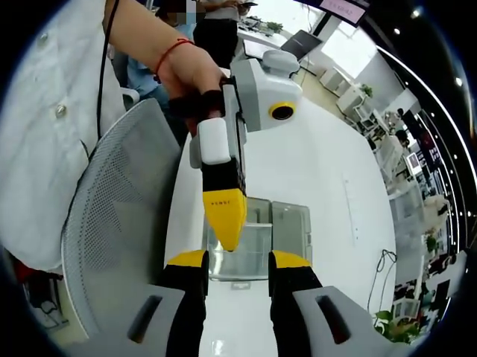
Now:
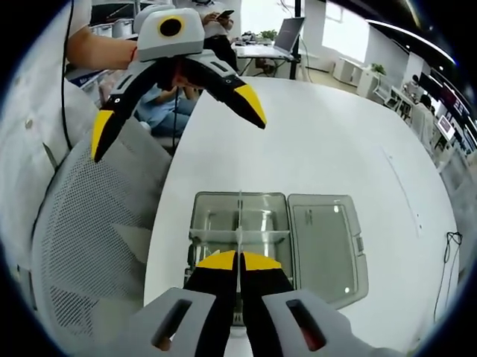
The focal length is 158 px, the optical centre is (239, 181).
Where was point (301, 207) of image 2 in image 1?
[277, 209]
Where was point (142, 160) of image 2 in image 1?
[161, 151]
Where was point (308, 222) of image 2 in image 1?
[280, 219]
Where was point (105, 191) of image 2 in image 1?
[131, 180]
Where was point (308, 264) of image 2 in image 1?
[278, 245]
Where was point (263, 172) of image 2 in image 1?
[253, 178]
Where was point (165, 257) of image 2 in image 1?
[181, 236]
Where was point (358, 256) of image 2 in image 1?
[307, 246]
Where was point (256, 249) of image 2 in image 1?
[245, 232]
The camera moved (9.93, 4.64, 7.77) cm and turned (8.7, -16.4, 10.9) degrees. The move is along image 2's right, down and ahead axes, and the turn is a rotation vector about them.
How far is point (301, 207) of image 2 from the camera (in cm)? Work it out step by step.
Match in image 1: (277, 209)
Lens distortion: small
With the camera's turn undone = (277, 209) rotated by (-8.7, 16.4, -10.9) degrees = (341, 226)
Shift in x = 341 − 301 = 40 px
Pixels from centre = 341 − 239 = 102 px
Depth = (focal length × move right − pixels from centre × move ahead) ÷ shift = (158 × 9.93 − 102 × 7.77) ÷ 40 = (1568.94 − 792.54) ÷ 40 = 776.4 ÷ 40 = 19.4 cm
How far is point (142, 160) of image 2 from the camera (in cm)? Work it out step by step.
Match in image 1: (161, 151)
Lens distortion: too large to triangulate
Estimated depth ≈ 24.2 cm
